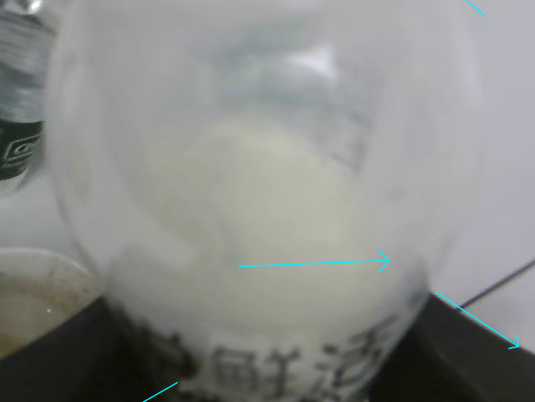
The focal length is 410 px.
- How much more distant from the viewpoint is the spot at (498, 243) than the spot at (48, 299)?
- 0.103 m
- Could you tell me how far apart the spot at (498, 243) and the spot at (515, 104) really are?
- 0.099 m
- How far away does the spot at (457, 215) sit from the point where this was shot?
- 0.314 m
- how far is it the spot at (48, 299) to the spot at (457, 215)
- 0.277 m
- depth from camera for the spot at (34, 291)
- 0.197 m
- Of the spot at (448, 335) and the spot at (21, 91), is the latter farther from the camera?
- yes
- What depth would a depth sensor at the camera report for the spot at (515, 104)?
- 0.282 m
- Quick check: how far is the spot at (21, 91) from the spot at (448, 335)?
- 0.246 m
